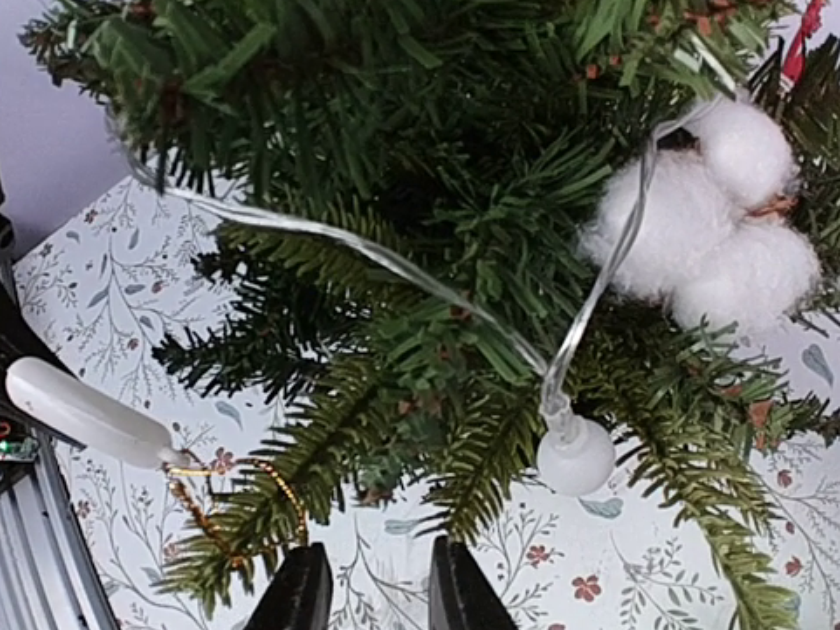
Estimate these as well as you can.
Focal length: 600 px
- how far left right up down to get on the small white bulb seen at x=577, y=466
Answer in a sentence.
- In the wrist camera view, aligning the jaws with the small white bulb seen at x=577, y=466 takes a move of 3.6 cm to the right and 1.2 cm up.
- how far left right up down to get on the tree
Answer in a sentence.
- In the wrist camera view, aligning the jaws with the tree takes a move of 0.7 cm to the right and 8.0 cm up.
- how far left right up down to get on the small white ball seen at x=751, y=283
Answer in a sentence.
- In the wrist camera view, aligning the jaws with the small white ball seen at x=751, y=283 takes a move of 7.9 cm to the right and 3.8 cm up.
